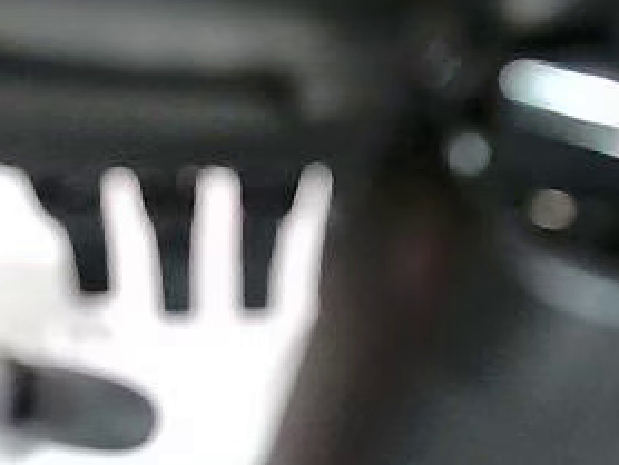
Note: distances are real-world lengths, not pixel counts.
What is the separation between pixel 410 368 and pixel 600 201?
0.068 ft

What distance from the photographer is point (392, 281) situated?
0.065m

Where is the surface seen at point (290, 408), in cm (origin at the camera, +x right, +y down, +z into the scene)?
(-0.2, 2.1, 7.9)

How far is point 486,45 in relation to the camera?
0.196 ft

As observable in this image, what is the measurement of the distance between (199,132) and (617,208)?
38 millimetres

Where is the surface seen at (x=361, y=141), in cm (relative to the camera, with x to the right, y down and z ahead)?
(0.5, -0.8, 6.8)

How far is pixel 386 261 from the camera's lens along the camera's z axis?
0.065m

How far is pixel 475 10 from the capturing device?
5.7 cm

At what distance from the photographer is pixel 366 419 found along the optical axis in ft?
0.225

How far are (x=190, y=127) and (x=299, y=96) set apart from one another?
1.2cm

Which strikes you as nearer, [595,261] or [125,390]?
[595,261]

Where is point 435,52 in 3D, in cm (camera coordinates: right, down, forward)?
(1.0, -1.4, 5.9)

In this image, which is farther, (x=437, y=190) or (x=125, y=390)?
(x=125, y=390)

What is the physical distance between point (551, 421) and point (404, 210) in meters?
0.023

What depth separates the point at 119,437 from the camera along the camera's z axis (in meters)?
0.461

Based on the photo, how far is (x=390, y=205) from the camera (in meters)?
0.065

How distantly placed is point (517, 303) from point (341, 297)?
0.019 meters

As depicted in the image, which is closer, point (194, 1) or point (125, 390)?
point (194, 1)

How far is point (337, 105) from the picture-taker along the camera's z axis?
0.211 feet

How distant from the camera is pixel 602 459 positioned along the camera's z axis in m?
0.063
